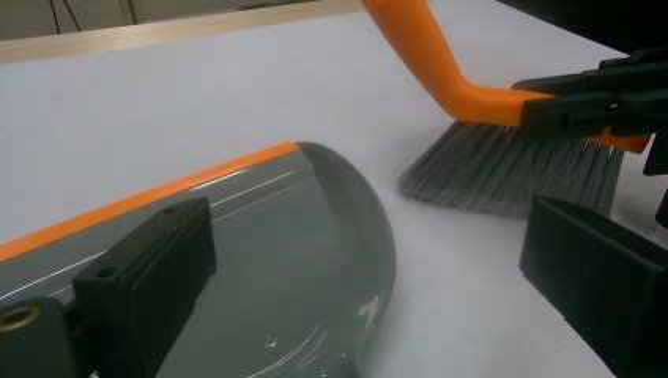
In this image, the spot at pixel 538,70 is behind the spot at pixel 290,188 by roughly 193 mm.
In the comparison between the spot at pixel 460,43 and the spot at pixel 426,281, the closer to the camera is the spot at pixel 426,281.
The range from the camera to the pan at 301,229 is 201 mm.
The spot at pixel 416,90 sits 336 mm from the camera.
Between the spot at pixel 315,25 and the spot at pixel 561,266, the greater distance from the camera belongs to the spot at pixel 315,25.
Between the pan at 301,229 and the spot at pixel 561,266, the distance is 143 mm.
Between the spot at pixel 426,281 and the spot at pixel 416,90, the distance is 210 mm.
The spot at pixel 290,188 and the spot at pixel 460,43 sit about 344 mm from each other.
